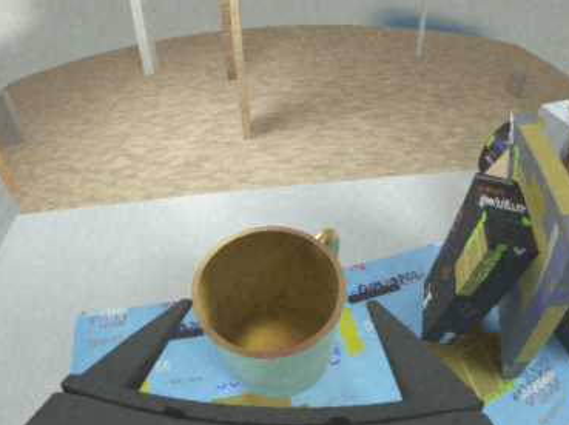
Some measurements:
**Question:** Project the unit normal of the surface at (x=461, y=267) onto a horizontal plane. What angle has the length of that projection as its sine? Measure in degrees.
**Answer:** 90

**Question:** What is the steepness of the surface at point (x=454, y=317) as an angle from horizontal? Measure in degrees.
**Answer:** 90

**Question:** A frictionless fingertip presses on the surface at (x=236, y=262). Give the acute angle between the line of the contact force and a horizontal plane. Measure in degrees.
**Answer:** 0

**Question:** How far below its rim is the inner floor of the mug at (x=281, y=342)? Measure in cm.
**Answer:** 9

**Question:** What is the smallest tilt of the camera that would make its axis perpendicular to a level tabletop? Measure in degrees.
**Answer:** 44

